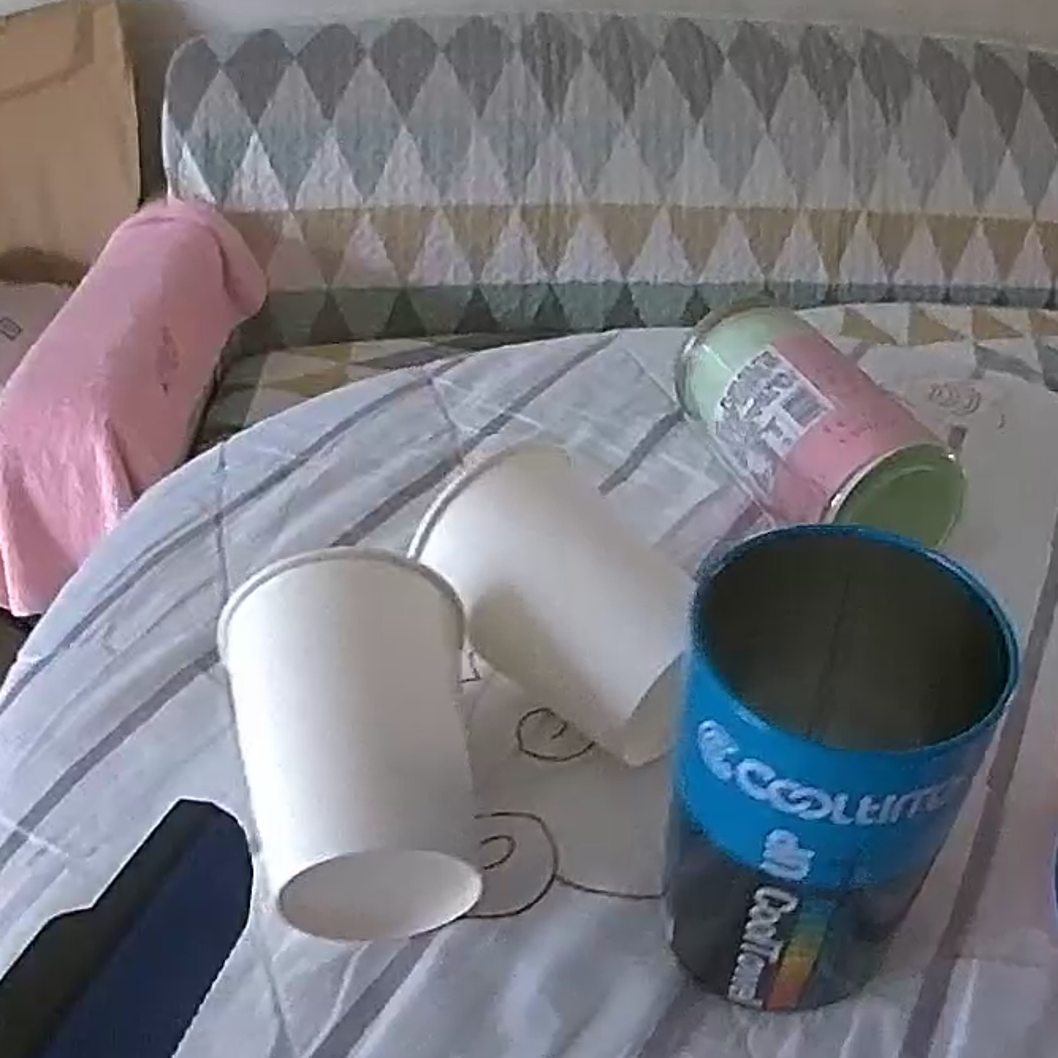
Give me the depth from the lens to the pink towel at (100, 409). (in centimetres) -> Estimated at 75.9 cm.
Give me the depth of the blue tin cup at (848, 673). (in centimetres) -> Estimated at 23.0 cm.
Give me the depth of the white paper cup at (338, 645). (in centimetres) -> Estimated at 23.7 cm.
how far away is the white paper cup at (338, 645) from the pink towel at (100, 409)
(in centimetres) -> 67.2 cm
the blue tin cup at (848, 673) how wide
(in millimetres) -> My estimate is 57 mm.
